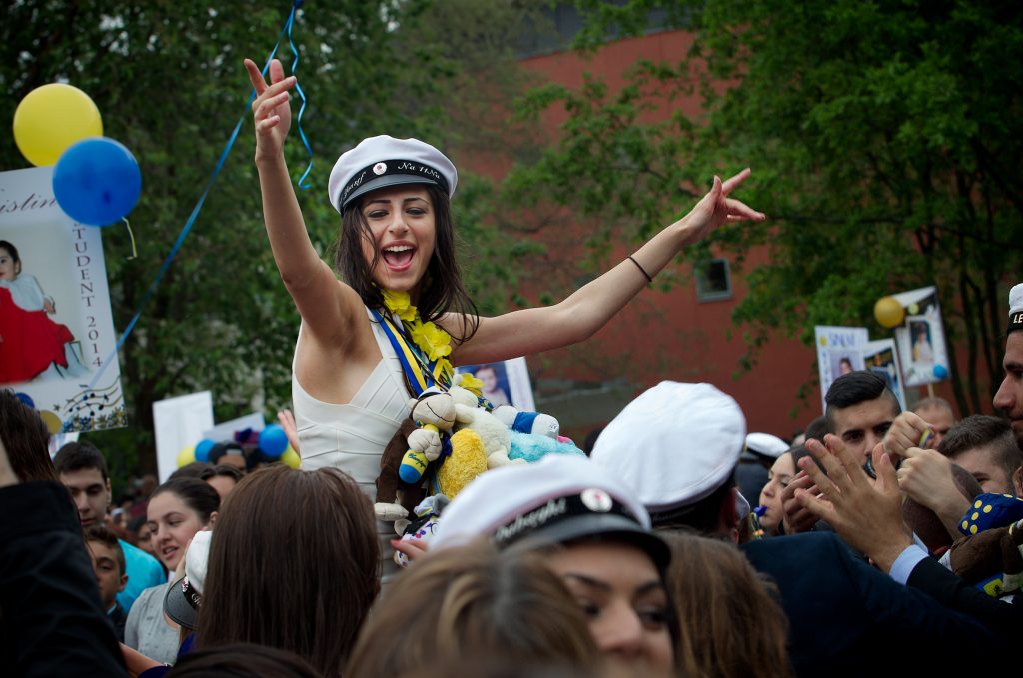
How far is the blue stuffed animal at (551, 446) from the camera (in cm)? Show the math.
Edge pixels: (508, 446), (584, 454)
True span ≈ 20.4 cm
Apparent span = √((584 - 508)² + (454 - 446)²) = 76 px
Focal length ≈ 1160 px
Depth = focal length · true span / apparent span = 1160 · 20.4 / 76 = 311.4 cm
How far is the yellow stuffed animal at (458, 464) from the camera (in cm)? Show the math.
Edge pixels: (435, 481), (482, 441)
True span ≈ 15.3 cm
Apparent span = √((482 - 435)² + (481 - 441)²) = 62 px
Depth = focal length · true span / apparent span = 1160 · 15.3 / 62 = 286.3 cm
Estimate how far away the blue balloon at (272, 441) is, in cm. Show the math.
Edge pixels: (273, 424), (273, 458)
True span ≈ 23.7 cm
Apparent span = 458 - 424 = 34 px
Depth = focal length · true span / apparent span = 1160 · 23.7 / 34 = 808.6 cm
